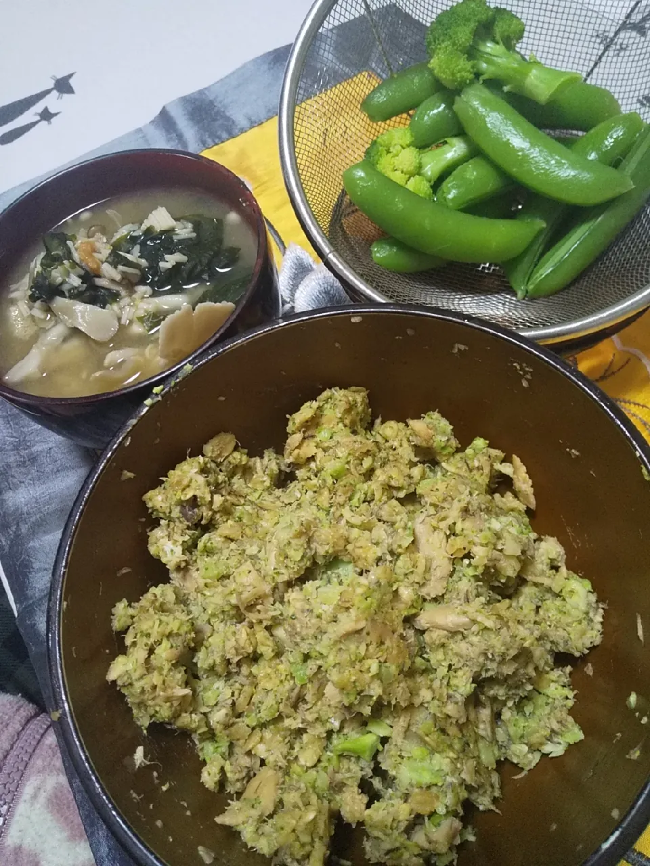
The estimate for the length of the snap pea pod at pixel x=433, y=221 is 2.6 inches.
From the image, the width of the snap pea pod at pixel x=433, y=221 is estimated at 0.7 inches.
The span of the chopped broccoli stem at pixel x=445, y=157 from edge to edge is 0.4 inches.
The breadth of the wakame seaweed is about 1.4 inches.
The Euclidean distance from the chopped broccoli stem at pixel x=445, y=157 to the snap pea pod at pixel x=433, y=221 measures 1.4 inches.
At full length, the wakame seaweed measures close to 2.9 inches.
